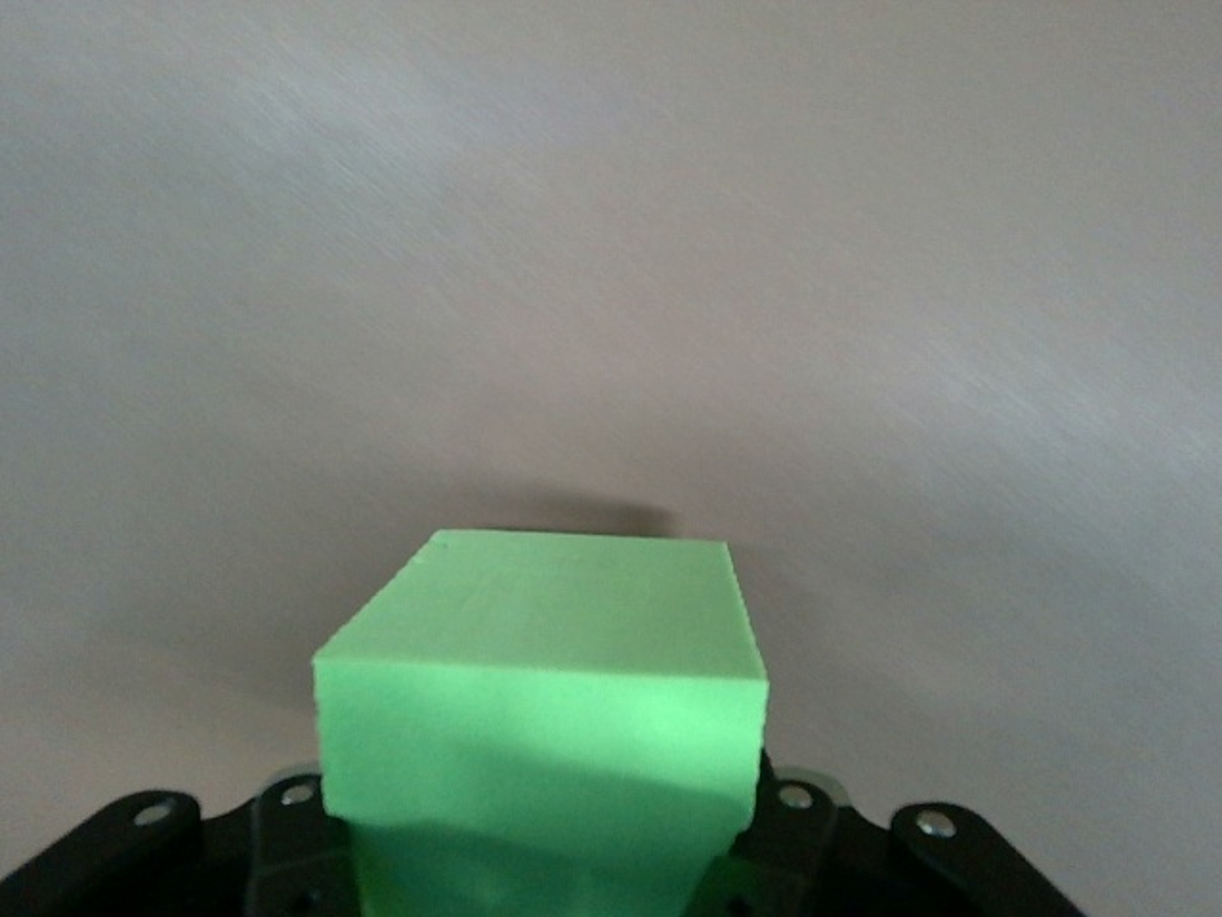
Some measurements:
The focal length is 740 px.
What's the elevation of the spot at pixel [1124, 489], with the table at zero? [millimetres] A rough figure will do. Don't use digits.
Zero millimetres.
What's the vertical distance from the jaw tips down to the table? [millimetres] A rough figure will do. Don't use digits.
Eighteen millimetres.
